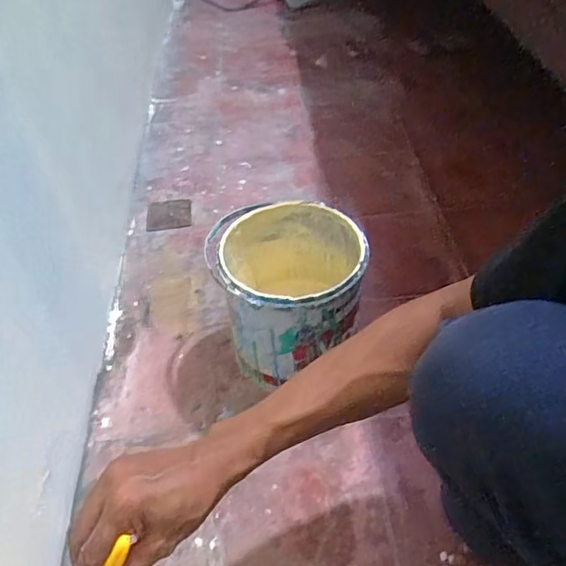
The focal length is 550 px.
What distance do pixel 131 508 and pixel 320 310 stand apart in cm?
30.1

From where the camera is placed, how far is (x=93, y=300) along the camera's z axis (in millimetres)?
832

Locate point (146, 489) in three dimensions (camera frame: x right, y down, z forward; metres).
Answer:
(-0.099, 0.150, 0.397)

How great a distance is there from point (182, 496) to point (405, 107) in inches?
37.72

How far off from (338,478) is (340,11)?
1367 millimetres

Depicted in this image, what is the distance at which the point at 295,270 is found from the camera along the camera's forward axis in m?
0.78

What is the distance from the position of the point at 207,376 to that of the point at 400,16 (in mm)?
1266

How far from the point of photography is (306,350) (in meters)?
0.67

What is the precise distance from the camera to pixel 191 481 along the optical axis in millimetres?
413

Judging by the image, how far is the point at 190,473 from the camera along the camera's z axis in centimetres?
41.6

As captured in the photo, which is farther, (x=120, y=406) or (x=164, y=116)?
(x=164, y=116)

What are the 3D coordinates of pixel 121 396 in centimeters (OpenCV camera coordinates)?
(-21.9, 15.5, 74.5)

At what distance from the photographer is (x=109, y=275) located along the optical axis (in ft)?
2.90

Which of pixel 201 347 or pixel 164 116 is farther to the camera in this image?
pixel 164 116

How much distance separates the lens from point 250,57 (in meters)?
1.45

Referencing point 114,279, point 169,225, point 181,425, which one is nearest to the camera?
point 181,425

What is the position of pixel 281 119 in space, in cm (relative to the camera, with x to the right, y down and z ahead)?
(-0.3, -36.4, 121.7)

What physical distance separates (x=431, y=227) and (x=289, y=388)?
594mm

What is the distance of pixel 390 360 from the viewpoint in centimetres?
45.1

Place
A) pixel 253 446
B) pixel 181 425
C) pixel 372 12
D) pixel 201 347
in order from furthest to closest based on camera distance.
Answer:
pixel 372 12
pixel 201 347
pixel 181 425
pixel 253 446

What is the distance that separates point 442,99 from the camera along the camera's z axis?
1130 millimetres

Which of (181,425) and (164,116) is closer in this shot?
(181,425)

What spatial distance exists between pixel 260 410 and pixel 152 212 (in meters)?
0.63
